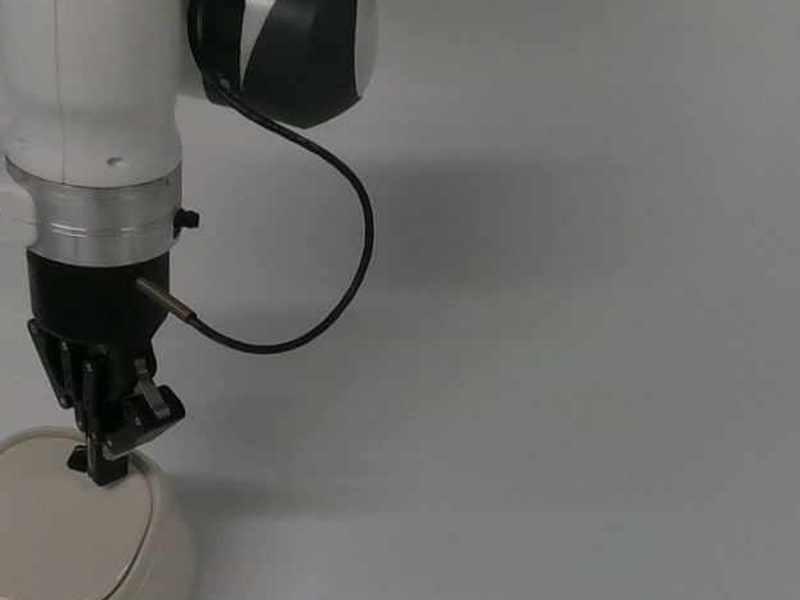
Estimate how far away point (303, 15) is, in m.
0.594
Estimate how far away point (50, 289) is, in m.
0.612
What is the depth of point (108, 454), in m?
0.704
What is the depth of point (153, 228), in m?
0.597
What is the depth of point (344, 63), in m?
0.612
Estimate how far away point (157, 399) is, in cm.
65.5
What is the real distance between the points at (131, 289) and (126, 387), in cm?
6.3
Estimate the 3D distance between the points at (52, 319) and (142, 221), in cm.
8.3
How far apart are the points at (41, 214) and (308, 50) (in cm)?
16.1
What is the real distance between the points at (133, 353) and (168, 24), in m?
0.189
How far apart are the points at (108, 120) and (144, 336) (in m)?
0.139
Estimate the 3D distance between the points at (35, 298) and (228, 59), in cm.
17.0
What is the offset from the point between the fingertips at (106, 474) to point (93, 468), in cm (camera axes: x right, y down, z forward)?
-0.2, -0.5, -1.7
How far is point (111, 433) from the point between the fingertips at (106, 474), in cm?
5.4
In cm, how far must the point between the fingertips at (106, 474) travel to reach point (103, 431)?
5.6
